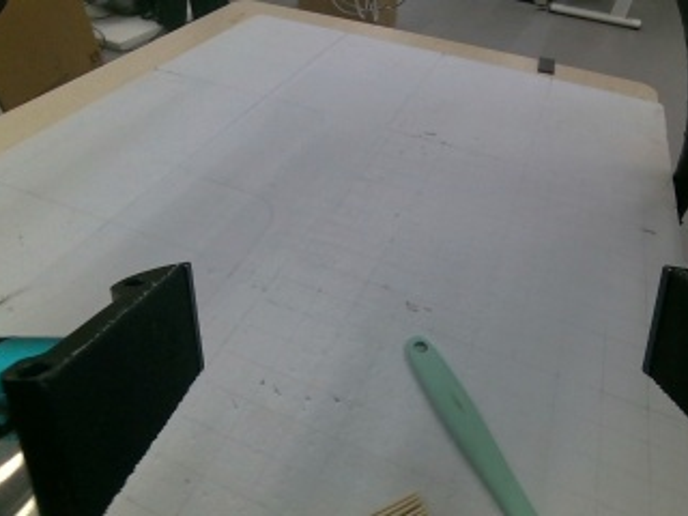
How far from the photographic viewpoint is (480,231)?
0.329m

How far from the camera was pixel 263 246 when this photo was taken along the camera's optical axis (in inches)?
12.37

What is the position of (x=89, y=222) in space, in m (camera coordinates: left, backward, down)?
(0.172, -0.328, -0.024)

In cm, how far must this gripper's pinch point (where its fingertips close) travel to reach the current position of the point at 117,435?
6.9

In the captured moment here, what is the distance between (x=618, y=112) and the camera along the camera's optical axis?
0.460 m

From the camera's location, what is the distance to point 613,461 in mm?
215

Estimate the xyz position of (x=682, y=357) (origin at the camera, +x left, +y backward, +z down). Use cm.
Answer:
(-5.3, -6.9, 1.6)

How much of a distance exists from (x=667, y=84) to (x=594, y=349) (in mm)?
2261

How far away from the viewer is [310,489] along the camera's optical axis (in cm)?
20.8

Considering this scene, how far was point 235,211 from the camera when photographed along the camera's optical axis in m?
0.338

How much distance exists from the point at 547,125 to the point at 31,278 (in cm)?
43.3

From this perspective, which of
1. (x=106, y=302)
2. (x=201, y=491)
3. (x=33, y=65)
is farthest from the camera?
(x=33, y=65)

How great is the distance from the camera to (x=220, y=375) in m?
0.247

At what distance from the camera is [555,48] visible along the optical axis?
2175 mm

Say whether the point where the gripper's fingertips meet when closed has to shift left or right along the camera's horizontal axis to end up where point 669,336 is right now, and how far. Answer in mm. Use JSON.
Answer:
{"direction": "right", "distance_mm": 35}

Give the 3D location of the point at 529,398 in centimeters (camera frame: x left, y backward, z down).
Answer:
(-9.8, -23.8, 7.4)

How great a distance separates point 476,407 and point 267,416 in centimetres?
10.4

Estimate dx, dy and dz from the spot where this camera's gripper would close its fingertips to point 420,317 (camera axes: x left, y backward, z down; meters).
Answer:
(-0.028, -0.162, 0.028)

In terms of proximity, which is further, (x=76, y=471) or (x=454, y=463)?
(x=454, y=463)

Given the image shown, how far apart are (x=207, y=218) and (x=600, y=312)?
0.267 m

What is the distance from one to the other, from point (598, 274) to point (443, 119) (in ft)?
0.696

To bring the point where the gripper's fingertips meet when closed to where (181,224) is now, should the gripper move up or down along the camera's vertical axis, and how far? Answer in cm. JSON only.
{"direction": "up", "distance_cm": 3.0}

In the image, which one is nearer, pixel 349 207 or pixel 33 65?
pixel 349 207

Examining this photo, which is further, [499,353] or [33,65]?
[33,65]

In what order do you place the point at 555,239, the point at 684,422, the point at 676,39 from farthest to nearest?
the point at 676,39, the point at 555,239, the point at 684,422

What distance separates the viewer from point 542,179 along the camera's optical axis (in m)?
0.375

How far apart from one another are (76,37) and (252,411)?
198.5cm
